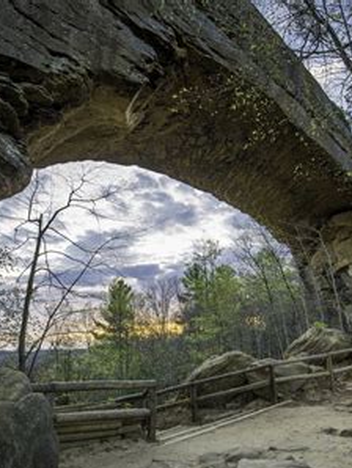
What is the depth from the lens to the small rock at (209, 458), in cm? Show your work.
Edges: (197, 458), (224, 456)
Real size parallel to the image plane ≈ 28.6 cm
Size in pixels = √((224 - 197)² + (458 - 456)²) = 27 px
Focal length ≈ 370 px
Depth = focal length · real size / size in pixels = 370 · 28.6 / 27 = 391.9 cm
